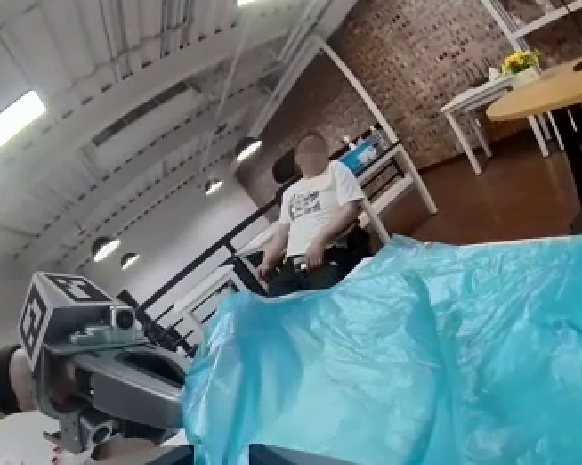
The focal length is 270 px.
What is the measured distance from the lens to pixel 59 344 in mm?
133

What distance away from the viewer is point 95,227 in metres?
4.461

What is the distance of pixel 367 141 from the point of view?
2579mm

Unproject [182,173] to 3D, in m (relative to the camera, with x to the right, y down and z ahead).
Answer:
(-2.193, -1.310, 5.431)

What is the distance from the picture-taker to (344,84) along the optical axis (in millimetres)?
4169

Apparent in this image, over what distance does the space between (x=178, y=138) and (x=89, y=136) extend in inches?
84.24

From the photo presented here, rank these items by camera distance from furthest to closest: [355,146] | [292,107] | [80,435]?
[292,107], [355,146], [80,435]

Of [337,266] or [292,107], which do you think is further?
[292,107]

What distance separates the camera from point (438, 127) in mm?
3563

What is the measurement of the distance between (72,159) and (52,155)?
75.1 centimetres

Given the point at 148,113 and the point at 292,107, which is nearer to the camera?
the point at 148,113

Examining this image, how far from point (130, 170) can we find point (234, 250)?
244.8cm

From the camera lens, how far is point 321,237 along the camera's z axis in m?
1.412

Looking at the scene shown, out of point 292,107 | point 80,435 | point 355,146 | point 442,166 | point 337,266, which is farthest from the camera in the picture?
point 292,107

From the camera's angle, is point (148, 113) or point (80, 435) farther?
point (148, 113)

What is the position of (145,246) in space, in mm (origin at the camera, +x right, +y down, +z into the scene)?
(-2842, 172, 4825)

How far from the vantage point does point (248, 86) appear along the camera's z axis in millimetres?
4980

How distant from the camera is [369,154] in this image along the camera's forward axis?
2.537 meters

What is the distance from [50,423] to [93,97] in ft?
10.954

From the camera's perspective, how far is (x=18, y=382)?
14.7cm

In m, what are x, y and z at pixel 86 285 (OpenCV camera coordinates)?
(-0.187, 0.040, 0.198)

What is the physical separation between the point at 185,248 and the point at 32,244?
2.832 m

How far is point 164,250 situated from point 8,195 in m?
3.298
